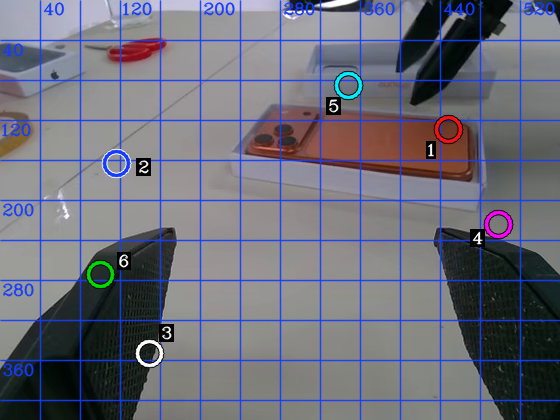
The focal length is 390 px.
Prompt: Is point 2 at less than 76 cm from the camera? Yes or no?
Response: Yes

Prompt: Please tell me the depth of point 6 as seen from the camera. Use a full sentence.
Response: The camera sees point 6 at a depth of 6.9 cm.

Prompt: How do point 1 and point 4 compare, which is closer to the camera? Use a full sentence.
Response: Of point 1 and point 4, the camera is closer to point 4.

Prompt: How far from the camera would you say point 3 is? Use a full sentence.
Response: Looking through the camera, point 3 is about 8.1 cm away.

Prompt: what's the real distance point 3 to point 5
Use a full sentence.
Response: Point 3 and point 5 are 35.6 cm apart.

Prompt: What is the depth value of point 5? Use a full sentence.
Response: The depth of point 5 is 38.6 cm.

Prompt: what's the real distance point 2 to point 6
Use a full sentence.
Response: The distance of point 2 from point 6 is about 28.5 cm.

